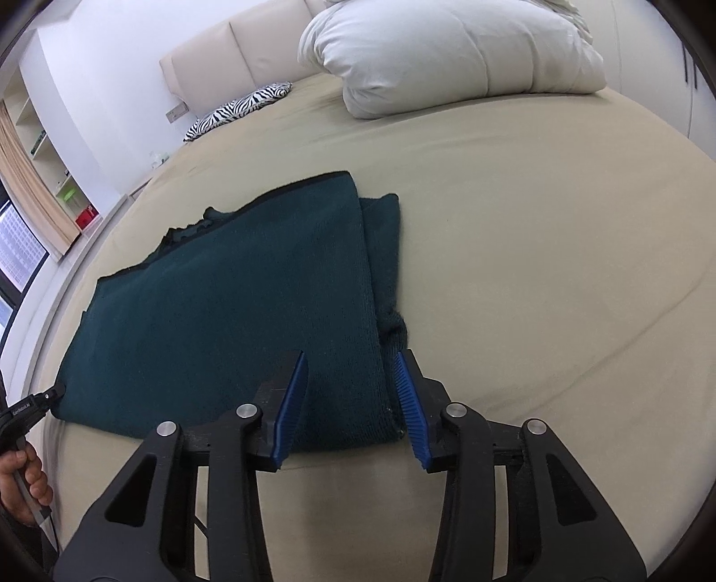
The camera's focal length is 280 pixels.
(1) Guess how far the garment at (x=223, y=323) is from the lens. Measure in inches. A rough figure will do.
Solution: 8 inches
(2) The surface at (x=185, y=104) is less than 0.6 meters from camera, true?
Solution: No
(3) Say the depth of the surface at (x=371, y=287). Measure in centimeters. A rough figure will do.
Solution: 19 centimeters
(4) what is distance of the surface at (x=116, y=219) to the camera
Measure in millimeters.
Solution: 1298 millimeters
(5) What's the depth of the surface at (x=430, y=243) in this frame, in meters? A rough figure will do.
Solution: 0.22 meters
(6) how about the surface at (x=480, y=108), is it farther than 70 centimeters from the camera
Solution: No
